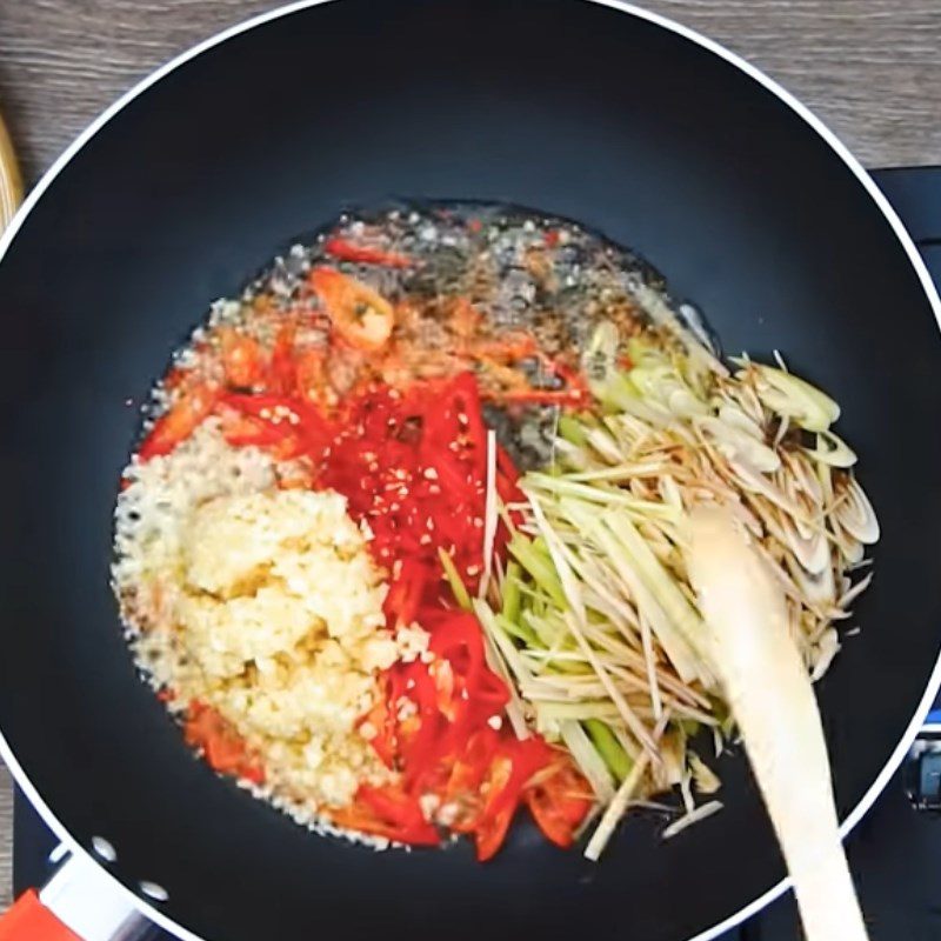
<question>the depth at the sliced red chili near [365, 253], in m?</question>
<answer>0.736</answer>
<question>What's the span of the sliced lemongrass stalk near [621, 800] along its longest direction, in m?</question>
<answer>0.051</answer>
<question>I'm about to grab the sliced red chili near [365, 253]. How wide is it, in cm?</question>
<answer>0.6</answer>
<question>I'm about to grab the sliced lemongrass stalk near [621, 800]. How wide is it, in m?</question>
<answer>0.005</answer>
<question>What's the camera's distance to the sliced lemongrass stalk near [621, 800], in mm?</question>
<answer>693</answer>
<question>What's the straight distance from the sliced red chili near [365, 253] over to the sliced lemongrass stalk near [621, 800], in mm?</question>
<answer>195</answer>
